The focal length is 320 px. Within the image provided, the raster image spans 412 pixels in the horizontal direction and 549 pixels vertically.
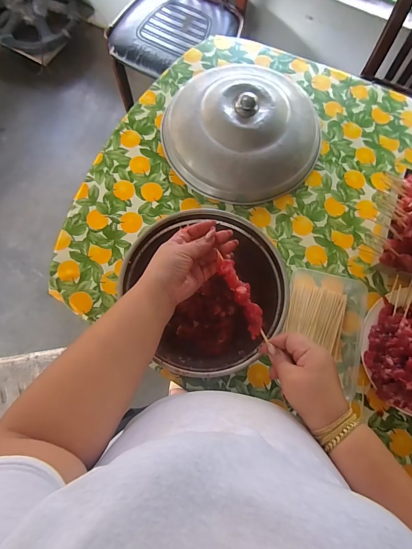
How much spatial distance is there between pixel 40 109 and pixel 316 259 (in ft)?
5.25

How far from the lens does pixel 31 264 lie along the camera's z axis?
4.653ft

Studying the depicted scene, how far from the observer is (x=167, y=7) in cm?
126.1

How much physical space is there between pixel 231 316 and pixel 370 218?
1.277 ft

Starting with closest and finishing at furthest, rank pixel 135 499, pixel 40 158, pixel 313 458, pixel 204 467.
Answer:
1. pixel 135 499
2. pixel 204 467
3. pixel 313 458
4. pixel 40 158

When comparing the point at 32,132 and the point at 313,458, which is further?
the point at 32,132

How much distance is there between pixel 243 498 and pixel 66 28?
2074mm

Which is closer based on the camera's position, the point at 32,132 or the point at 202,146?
the point at 202,146

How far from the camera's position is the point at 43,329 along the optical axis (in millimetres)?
1328

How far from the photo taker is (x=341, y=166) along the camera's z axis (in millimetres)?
759

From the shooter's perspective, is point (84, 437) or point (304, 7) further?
point (304, 7)

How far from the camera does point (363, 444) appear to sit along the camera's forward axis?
334 mm

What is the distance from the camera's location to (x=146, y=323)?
39.0 cm

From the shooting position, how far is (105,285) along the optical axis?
0.66 metres

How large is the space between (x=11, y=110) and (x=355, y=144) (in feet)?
5.38

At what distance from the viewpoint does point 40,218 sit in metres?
1.47

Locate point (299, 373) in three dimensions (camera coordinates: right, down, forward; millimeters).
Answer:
(109, 116, 370)

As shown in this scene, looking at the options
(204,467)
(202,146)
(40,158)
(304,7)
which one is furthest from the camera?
(40,158)

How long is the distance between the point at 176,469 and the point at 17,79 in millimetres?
2008

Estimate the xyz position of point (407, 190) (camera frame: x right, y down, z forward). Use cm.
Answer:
(41.0, -17.1, 65.7)

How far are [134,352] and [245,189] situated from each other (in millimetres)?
466

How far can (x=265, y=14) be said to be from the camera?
1325mm

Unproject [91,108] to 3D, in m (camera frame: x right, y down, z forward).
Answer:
(-0.565, -0.817, 1.628)
